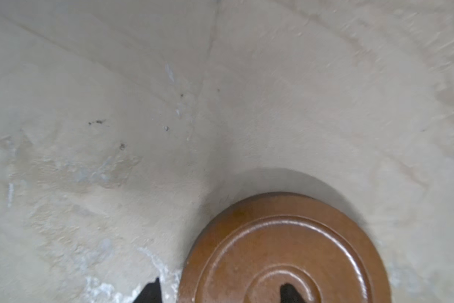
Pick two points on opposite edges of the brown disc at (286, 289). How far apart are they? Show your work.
Real size ≈ 10.6 cm
Endpoints: (179, 289), (389, 289)
Size in pixels = 389 − 179 = 210 px
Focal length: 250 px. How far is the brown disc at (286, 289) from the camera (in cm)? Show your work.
Distance from the camera = focal length × real size / size in pixels = 250 × 10.6 / 210 = 12.6 cm
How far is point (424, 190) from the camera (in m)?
0.135
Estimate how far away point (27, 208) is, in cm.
13.2
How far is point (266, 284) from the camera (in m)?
0.127
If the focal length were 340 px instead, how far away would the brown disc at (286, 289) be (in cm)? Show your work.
Distance from the camera = focal length × real size / size in pixels = 340 × 10.6 / 210 = 17.2 cm
